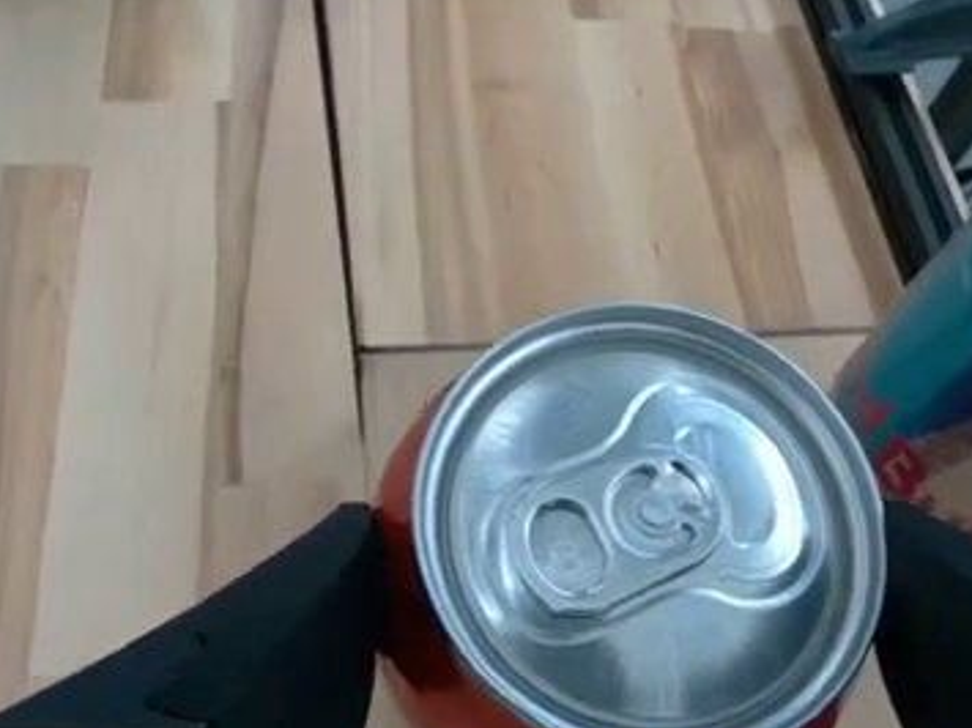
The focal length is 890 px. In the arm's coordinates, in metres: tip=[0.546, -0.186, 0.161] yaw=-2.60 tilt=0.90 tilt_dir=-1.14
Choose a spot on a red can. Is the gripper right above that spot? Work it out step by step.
Red can: at (625, 559)
Going straight down, the gripper lands at: (636, 535)
Error right in the image ≈ -0.003 m
Error up in the image ≈ -0.007 m
Image right, in the arm's axes = (cos(yaw), sin(yaw)) = (cos(-2.60), sin(-2.60)) = (-0.857, -0.516)
Image up, in the arm's axes = (-sin(yaw), cos(yaw)) = (0.516, -0.857)
Move = error right * image right + error up * image up = -0.003 * (-0.857, -0.516) + (-0.007) * (0.516, -0.857) = (-0.001, 0.008) m
Target = tip + move = (0.546, -0.186) + (-0.001, 0.008) = (0.545, -0.178) m
Distance to move = sqrt((-0.001)^2 + 0.008^2) = 0.008 m
Lined up (within 0.02 m)? 0.008 < 0.02, so yes
